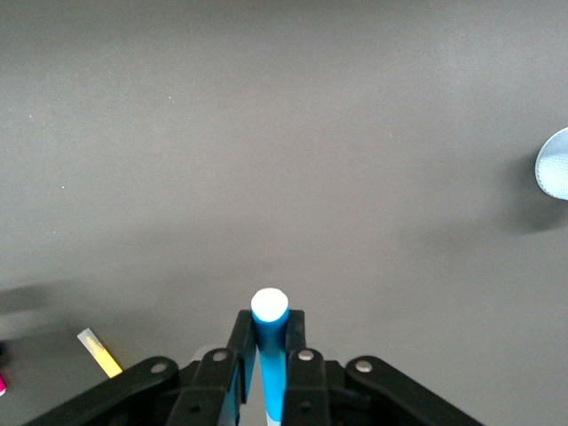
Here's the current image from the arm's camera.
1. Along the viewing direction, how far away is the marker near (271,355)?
approx. 15.9 cm
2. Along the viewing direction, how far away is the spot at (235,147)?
approx. 37.8 cm
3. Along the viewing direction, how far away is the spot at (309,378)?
approx. 10.7 cm
